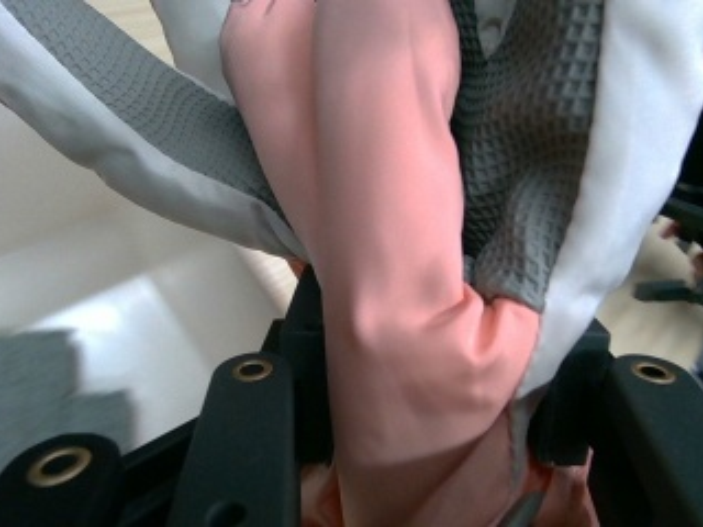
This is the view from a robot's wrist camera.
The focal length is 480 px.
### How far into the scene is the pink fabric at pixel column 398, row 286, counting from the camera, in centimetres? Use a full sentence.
The distance between the lens and the pink fabric at pixel column 398, row 286 is 6.6 cm.

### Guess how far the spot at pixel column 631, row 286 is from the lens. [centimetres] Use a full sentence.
In this image, the depth of the spot at pixel column 631, row 286 is roughly 48.3 cm.

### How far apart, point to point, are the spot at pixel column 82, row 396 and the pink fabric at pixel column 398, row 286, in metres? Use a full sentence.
A straight line from the spot at pixel column 82, row 396 to the pink fabric at pixel column 398, row 286 would be 0.265 m long.

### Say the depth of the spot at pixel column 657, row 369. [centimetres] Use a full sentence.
The z-distance from the camera to the spot at pixel column 657, row 369 is 7.0 cm.

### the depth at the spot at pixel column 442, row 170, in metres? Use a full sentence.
From where the picture was taken, the spot at pixel column 442, row 170 is about 0.068 m away.

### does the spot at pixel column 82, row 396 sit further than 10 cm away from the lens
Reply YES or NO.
YES

